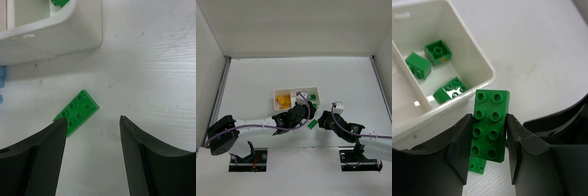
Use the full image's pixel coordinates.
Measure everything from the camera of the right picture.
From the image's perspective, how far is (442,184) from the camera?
0.069 metres

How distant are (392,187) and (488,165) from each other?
0.245 metres

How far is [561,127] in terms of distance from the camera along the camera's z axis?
5.98 inches

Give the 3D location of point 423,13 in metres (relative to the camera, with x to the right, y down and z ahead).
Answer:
(-0.091, -0.116, 0.223)

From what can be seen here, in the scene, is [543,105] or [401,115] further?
[543,105]

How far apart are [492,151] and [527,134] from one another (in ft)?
0.173

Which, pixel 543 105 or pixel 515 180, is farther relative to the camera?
pixel 543 105

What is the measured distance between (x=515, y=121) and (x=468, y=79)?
0.173m

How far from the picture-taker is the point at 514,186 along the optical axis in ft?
0.865

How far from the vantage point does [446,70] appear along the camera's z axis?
289 millimetres

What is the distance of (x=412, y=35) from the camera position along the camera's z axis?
247mm

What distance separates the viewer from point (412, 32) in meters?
0.241

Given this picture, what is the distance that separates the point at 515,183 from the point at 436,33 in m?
0.258

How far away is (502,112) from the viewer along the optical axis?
138mm

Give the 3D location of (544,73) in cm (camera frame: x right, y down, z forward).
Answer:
(13.0, -5.8, 37.2)

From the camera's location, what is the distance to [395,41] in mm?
240
